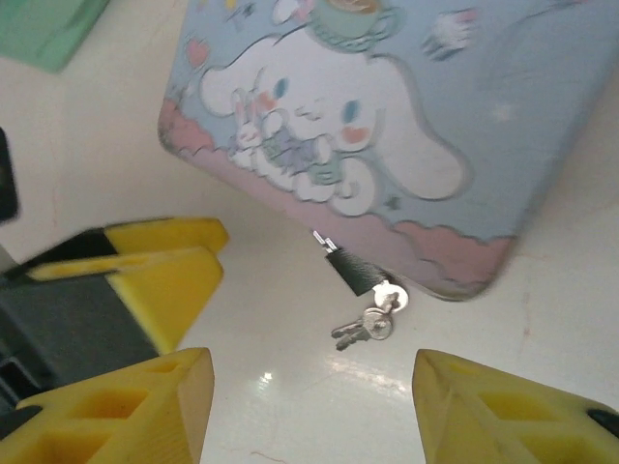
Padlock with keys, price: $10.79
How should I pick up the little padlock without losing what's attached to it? Grip it gently by its black body and lift slowly so the attached keys come along with it.
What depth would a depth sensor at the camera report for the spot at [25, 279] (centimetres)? Around 13.1 centimeters.
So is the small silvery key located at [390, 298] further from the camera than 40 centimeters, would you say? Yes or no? No.
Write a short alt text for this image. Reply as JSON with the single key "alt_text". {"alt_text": "Small black padlock with silvery keys beside a pastel cartoon-printed item, seen between yellow gripper fingers"}
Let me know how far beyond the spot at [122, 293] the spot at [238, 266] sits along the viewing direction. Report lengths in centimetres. Around 14.7 centimeters.
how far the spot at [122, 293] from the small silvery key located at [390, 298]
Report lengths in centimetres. Around 13.5 centimeters.
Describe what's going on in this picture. A wrist or gripper camera looks down at a pale, shiny surface, with yellow gripper fingers at the bottom edge. A light blue and pink item decorated with a white, long-eared cartoon character lies there, with a small black padlock and keys beside it. Another yellow and black object is on the left, and something green shows in the top left corner.
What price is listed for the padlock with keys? $10.79
